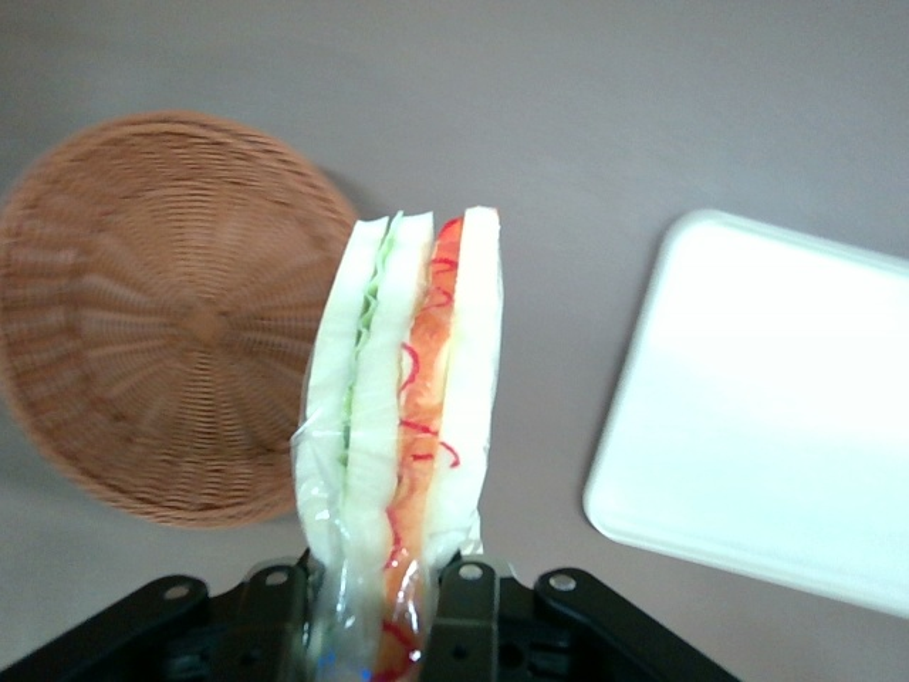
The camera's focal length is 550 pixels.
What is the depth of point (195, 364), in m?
0.43
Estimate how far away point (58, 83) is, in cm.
40.8
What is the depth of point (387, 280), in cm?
16.5
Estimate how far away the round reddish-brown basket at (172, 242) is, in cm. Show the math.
Physical span ≈ 28.6 cm
Opposite edges: (115, 505), (199, 115)
Span in pixels = √((199 − 115)² + (505 − 115)²) = 399 px
Depth = focal length × physical span ÷ span in pixels = 550 × 28.6 ÷ 399 = 39.4 cm
